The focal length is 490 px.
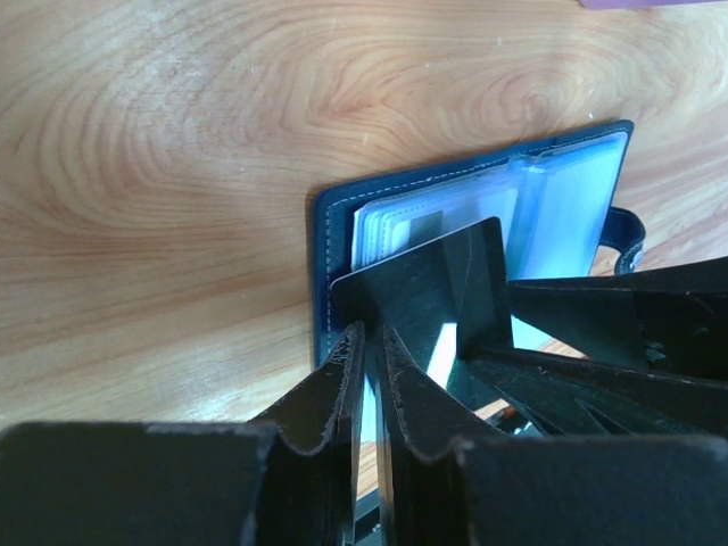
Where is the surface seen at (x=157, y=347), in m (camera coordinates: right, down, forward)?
(-0.051, 0.018, 0.121)

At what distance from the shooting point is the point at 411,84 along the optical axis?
5.20 inches

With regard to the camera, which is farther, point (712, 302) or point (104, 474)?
point (712, 302)

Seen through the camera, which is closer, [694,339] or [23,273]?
[23,273]

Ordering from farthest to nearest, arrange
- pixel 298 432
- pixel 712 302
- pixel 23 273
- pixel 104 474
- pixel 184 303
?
pixel 712 302, pixel 184 303, pixel 23 273, pixel 298 432, pixel 104 474

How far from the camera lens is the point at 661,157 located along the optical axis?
9.96 inches

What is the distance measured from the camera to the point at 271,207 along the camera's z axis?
12.3 cm

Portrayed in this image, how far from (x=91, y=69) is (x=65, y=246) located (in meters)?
0.034

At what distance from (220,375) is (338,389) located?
0.056 metres

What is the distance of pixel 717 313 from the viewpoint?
0.147 meters

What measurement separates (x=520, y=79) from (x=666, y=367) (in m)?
0.113

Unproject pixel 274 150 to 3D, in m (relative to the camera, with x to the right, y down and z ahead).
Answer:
(-0.021, -0.029, 0.117)

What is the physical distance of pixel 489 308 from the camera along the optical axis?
0.166 metres

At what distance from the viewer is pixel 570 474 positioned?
0.032 meters

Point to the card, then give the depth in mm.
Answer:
[428,284], 151 mm

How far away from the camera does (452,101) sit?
0.474 feet

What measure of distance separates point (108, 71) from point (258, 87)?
0.030 meters

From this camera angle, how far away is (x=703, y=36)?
22.3 centimetres
